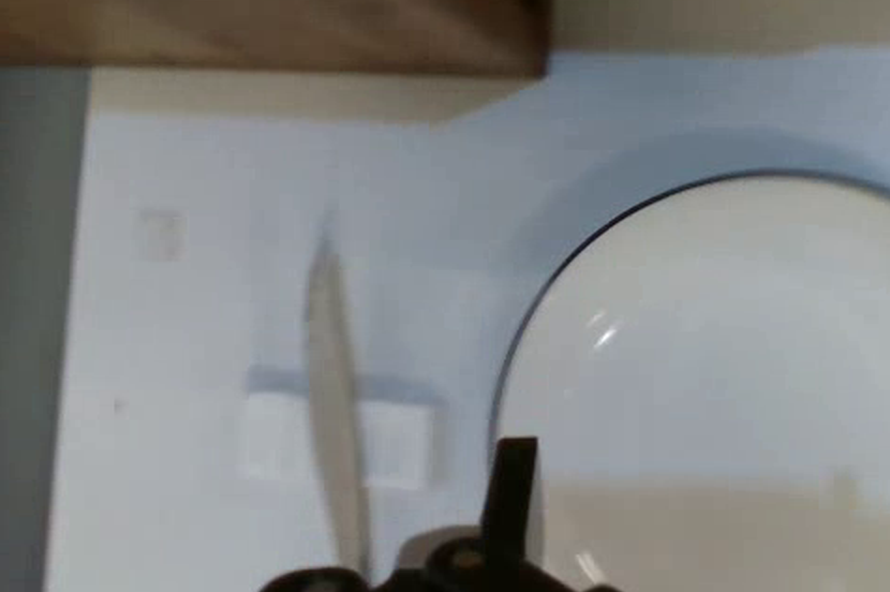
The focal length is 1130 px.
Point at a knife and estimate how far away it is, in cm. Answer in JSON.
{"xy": [334, 392], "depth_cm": 41.9}
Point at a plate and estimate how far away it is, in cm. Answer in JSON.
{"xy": [786, 384], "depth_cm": 37.6}
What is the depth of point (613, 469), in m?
0.39
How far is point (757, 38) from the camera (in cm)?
39.1
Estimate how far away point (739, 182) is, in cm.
37.1
